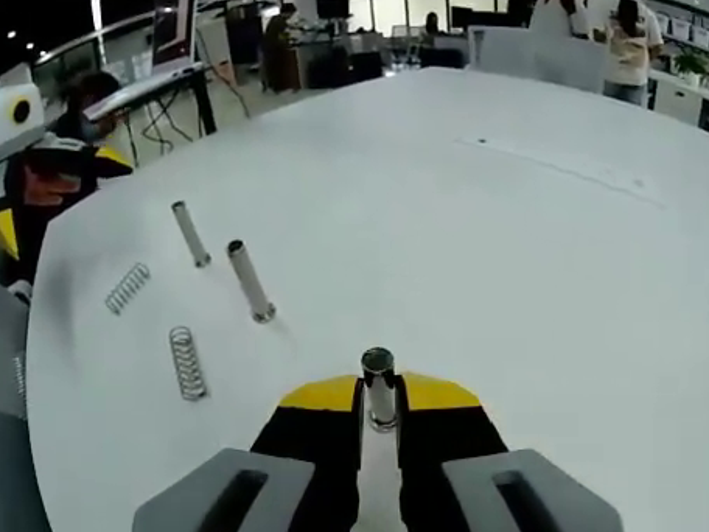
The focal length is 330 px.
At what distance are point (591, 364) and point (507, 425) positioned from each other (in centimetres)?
6.4

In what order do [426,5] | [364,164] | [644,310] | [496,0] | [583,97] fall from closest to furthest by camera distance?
[644,310] → [364,164] → [583,97] → [496,0] → [426,5]

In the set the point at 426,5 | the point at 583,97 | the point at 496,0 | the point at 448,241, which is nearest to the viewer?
the point at 448,241

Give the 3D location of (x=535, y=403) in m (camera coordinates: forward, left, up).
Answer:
(0.139, -0.090, -0.073)

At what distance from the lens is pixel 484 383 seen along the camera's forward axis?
0.156m

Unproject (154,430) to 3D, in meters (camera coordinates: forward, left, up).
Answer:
(0.149, 0.116, -0.098)

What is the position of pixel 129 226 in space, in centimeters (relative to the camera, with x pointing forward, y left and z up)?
(34.5, 28.5, 4.2)

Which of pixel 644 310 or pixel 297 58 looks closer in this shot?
pixel 644 310

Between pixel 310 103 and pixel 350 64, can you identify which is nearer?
pixel 310 103

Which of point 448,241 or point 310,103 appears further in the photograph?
point 310,103

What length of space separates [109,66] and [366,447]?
598.0 centimetres

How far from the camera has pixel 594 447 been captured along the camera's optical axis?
0.111 meters

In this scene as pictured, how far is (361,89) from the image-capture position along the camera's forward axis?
75.8cm

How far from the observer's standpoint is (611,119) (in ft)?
1.572

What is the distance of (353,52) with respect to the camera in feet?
14.650

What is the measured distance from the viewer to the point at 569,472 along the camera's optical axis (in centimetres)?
10.6

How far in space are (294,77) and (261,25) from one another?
126.0 cm

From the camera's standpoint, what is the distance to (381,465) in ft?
0.430

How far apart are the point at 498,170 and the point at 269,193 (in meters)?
0.257

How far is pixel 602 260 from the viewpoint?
0.203 metres

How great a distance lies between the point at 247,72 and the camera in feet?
15.331

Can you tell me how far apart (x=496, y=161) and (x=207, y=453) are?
1.284ft

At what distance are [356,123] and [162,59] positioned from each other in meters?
0.577
